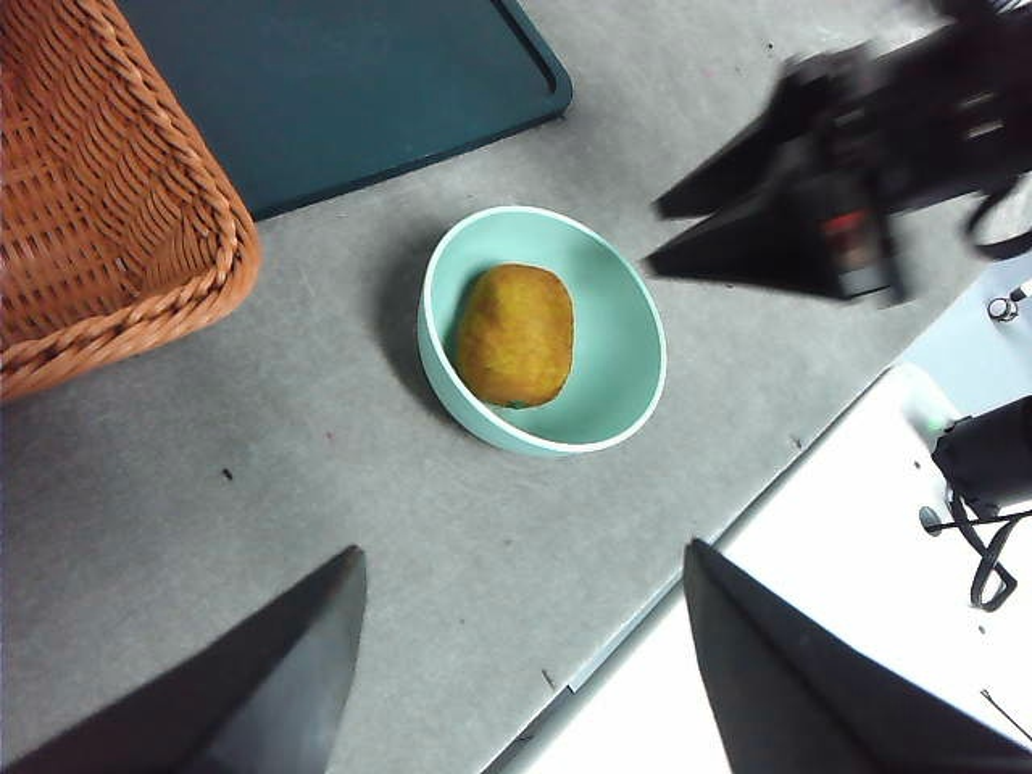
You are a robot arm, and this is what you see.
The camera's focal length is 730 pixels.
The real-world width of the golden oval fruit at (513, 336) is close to 6 centimeters.
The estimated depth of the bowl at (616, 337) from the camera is 37 centimeters.
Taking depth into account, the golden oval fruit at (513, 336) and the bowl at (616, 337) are 7 centimeters apart.
